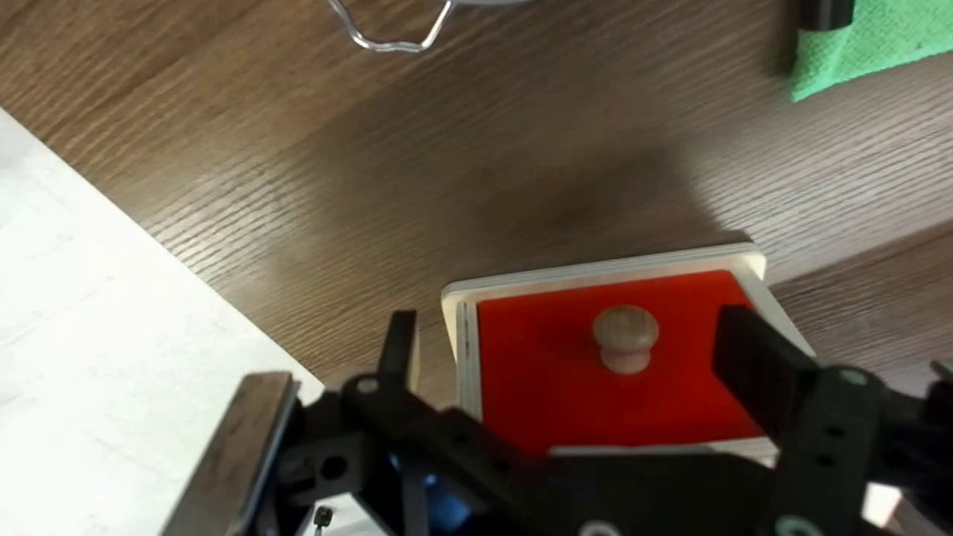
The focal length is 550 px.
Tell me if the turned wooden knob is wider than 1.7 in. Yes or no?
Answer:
No
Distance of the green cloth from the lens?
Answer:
The depth is 7.2 in.
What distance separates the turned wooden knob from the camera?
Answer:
Around 7.8 in.
